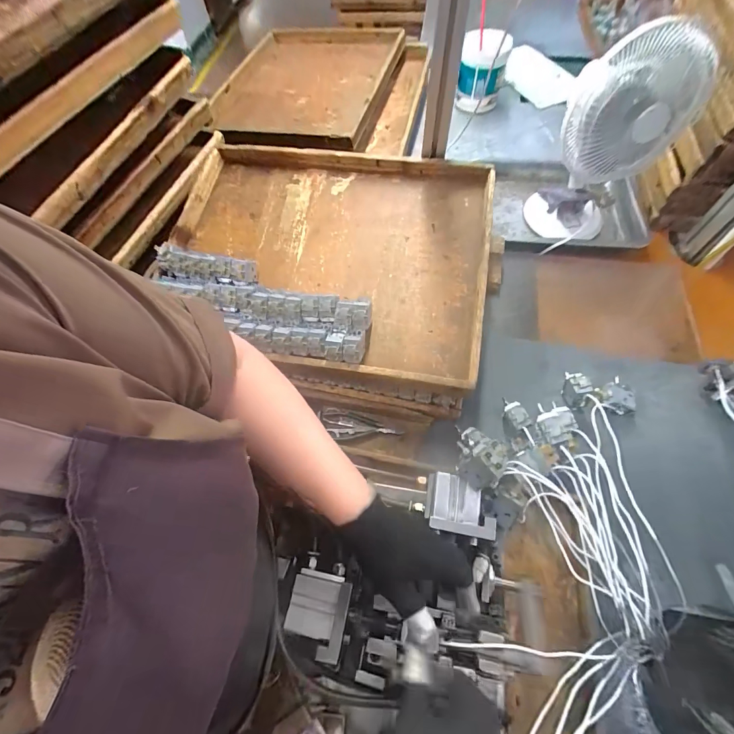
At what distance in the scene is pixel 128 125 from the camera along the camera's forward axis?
61.9 cm

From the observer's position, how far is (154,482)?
0.206 m

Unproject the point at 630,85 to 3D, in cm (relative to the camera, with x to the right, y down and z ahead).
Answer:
(40.2, -42.8, 57.3)

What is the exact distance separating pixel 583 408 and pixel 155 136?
0.894m

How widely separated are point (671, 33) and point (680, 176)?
0.845 feet

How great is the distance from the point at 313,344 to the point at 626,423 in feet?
1.598

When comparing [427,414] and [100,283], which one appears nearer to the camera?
[100,283]

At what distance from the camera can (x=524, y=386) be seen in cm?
63.7

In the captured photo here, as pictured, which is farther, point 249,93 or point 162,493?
point 249,93

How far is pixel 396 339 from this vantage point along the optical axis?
0.549 metres

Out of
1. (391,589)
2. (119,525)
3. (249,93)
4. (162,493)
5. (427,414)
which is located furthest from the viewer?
(249,93)

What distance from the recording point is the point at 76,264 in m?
0.228

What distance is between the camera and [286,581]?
47.3cm

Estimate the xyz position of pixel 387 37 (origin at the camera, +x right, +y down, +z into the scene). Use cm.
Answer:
(5.7, -90.9, 104.1)

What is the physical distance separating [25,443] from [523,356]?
63.1 centimetres

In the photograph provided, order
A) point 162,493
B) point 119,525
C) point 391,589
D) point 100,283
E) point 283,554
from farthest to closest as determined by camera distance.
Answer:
1. point 283,554
2. point 391,589
3. point 100,283
4. point 162,493
5. point 119,525

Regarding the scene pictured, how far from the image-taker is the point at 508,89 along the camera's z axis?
1.068 m

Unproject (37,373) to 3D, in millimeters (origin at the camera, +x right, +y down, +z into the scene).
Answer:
(-154, 3, 176)

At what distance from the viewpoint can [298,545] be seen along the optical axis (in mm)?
488

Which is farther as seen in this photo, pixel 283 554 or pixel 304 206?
pixel 304 206

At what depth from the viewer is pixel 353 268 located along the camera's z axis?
60.7cm

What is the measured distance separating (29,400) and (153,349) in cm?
9.7

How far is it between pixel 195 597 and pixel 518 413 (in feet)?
1.459
